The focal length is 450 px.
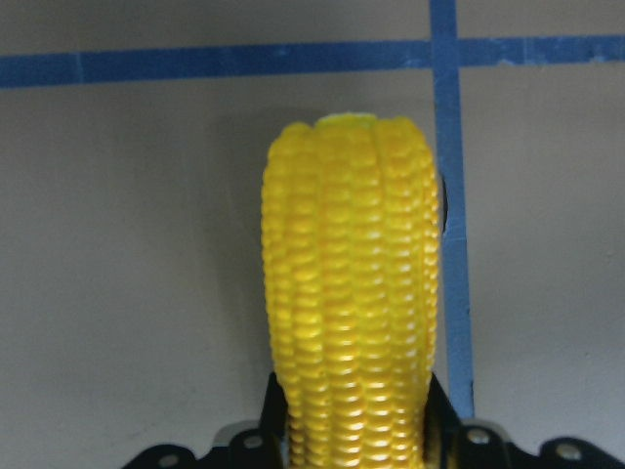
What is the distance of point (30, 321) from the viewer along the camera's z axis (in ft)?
0.481

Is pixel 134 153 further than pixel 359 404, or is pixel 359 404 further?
pixel 134 153

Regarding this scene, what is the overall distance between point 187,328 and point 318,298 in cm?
5.9

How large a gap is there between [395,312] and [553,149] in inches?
3.84

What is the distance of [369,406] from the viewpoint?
0.409 feet

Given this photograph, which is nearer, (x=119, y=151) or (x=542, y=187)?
(x=119, y=151)

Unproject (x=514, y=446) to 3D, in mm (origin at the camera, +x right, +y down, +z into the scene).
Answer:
(50, 53, 113)

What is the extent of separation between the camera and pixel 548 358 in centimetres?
17.7

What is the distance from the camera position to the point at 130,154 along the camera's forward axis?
14.6cm

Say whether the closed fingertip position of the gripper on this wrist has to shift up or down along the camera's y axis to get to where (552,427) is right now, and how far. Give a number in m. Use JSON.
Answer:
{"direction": "down", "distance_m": 0.019}

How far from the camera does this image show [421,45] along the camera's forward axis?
157mm

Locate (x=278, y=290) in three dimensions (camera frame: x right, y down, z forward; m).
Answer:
(-0.010, 0.016, 0.123)

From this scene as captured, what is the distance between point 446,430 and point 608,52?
149mm

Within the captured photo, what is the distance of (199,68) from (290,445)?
12.0 centimetres

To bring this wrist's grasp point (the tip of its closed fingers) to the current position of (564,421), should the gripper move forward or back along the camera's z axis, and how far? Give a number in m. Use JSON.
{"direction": "forward", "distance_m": 0.020}

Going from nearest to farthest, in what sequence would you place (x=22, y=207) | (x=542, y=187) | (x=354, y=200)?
1. (x=354, y=200)
2. (x=22, y=207)
3. (x=542, y=187)

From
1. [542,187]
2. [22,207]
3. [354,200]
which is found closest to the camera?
[354,200]

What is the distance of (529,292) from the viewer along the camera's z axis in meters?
0.173

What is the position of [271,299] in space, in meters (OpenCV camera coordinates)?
(-0.013, 0.018, 0.126)

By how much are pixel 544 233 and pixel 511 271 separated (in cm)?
1.9

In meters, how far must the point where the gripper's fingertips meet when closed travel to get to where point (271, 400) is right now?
0.037

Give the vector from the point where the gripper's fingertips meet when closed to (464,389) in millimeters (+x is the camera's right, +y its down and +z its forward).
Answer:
(45, 1, 12)

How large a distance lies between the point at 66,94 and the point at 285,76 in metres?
0.069

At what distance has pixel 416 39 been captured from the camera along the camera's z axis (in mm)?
156

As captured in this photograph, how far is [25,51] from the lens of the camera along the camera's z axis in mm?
139

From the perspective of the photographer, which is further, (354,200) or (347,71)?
(347,71)

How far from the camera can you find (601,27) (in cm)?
16.6
